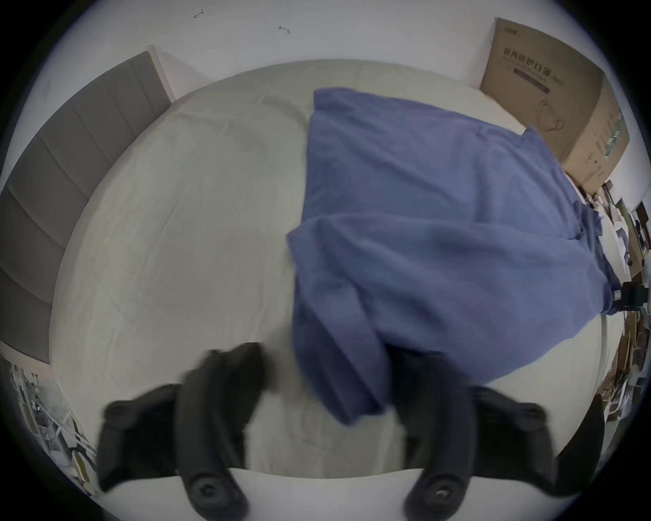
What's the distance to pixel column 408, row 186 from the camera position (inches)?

5.4 inches

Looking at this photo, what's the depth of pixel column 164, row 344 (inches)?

3.9 inches

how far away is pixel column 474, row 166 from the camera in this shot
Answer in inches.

6.1 inches

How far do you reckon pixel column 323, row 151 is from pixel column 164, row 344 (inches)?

8.2 inches

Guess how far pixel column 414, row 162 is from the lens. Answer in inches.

6.1 inches

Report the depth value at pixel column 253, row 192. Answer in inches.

5.7 inches

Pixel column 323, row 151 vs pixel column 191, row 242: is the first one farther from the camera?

yes

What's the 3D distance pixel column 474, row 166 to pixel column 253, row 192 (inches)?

9.0 inches

